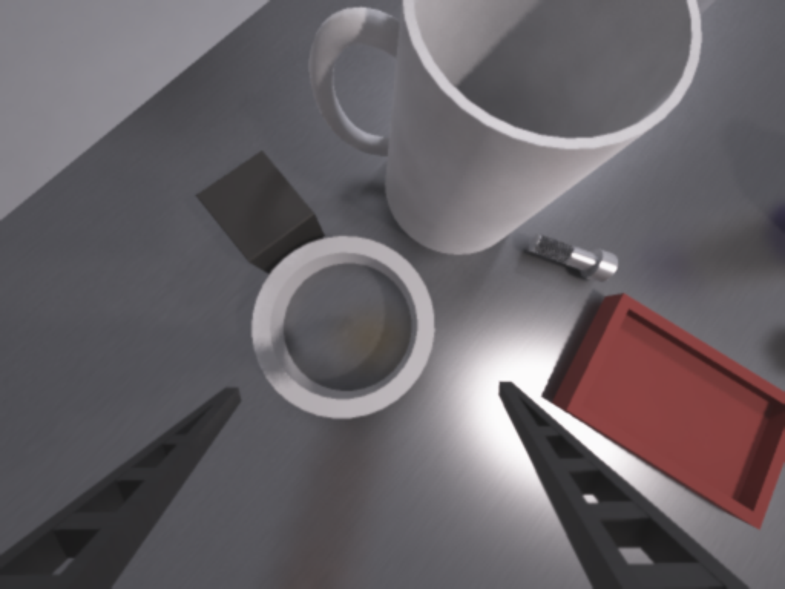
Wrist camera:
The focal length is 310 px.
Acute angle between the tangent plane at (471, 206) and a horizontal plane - 90 deg
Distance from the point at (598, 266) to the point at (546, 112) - 3.6 inches
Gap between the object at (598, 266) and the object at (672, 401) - 0.4 inches
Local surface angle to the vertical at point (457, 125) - 0 deg
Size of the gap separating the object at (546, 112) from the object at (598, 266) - 0.5 inches
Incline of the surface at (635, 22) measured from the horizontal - 90 deg
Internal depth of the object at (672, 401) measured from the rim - 0.3 inches
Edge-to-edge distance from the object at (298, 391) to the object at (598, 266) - 2.9 inches
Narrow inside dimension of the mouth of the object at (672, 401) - 2.5 inches
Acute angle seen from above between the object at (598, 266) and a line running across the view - 20 deg
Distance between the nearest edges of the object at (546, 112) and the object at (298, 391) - 0.8 inches
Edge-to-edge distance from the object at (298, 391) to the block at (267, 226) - 0.2 inches
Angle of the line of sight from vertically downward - 9 deg
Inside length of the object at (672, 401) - 4.4 inches
